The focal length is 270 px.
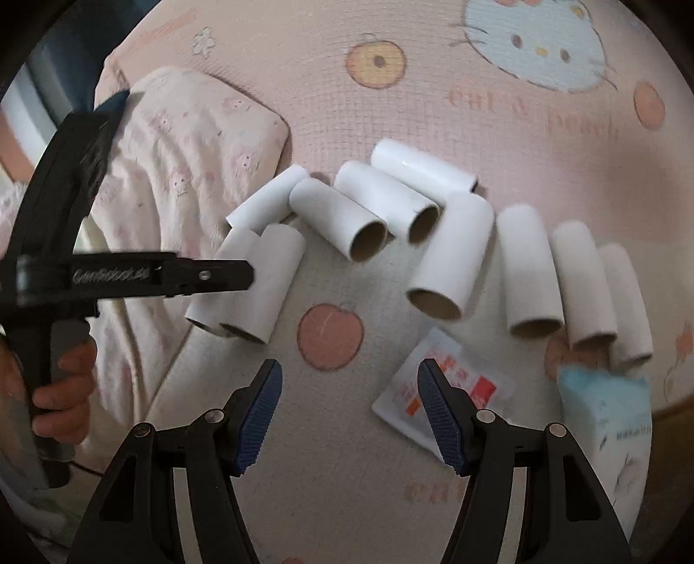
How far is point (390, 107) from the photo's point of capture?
0.785 ft

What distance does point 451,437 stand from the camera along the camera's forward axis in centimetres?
7.1

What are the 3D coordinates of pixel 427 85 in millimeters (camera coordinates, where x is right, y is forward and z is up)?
(83, 206, 212)

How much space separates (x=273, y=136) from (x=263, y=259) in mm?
195

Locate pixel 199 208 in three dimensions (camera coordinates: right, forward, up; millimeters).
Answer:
(-173, 265, 96)

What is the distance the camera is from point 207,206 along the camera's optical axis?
0.886 ft

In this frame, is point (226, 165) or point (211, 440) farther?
point (226, 165)

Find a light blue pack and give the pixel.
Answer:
[607, 408]

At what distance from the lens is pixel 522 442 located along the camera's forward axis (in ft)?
0.198

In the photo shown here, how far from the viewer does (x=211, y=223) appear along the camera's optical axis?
0.273 m

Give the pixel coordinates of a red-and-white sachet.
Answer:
(403, 394)

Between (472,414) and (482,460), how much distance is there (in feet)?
0.072

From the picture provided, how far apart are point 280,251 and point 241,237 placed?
40 millimetres

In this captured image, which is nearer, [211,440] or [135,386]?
[211,440]

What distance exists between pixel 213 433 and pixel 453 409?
78 mm

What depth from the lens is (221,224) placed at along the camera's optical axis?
278mm

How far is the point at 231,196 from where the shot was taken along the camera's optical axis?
11.09 inches

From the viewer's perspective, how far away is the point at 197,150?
26.1cm
